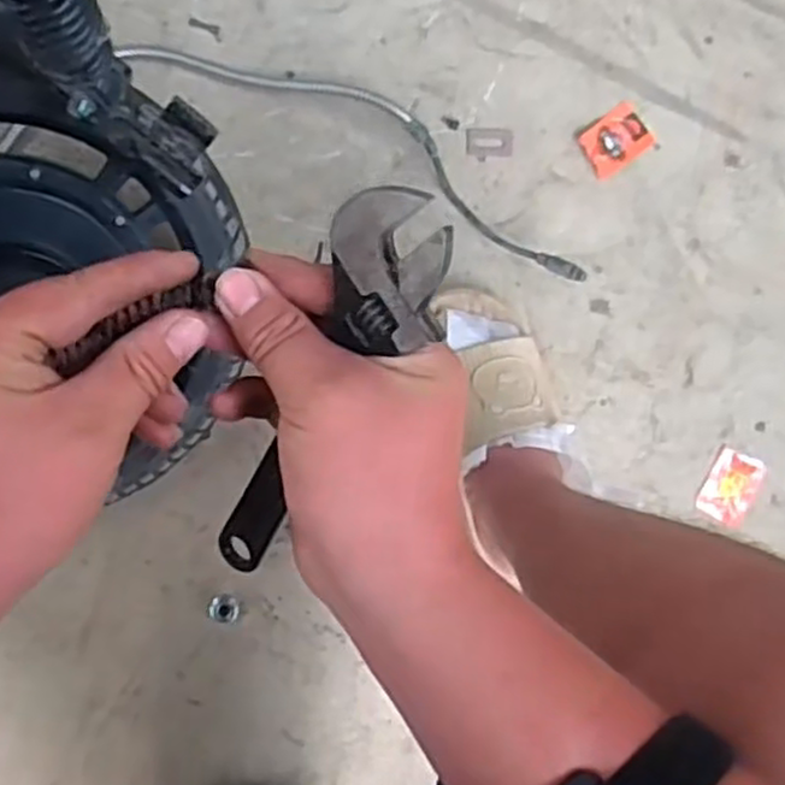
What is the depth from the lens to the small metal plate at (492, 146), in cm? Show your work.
Edge pixels: (465, 144), (513, 144)
Real size across the line of sight ≈ 4.7 cm
Size in the image = 513 − 465 = 48 px
Focal length ≈ 850 px
Depth = focal length × real size / size in the image = 850 × 4.7 / 48 = 83.2 cm
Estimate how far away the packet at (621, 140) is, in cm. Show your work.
Edge pixels: (586, 159), (643, 120)
Real size across the line of sight ≈ 6.8 cm
Size in the image = √((643 − 586)² + (159 − 120)²) = 69 px
Depth = focal length × real size / size in the image = 850 × 6.8 / 69 = 83.8 cm
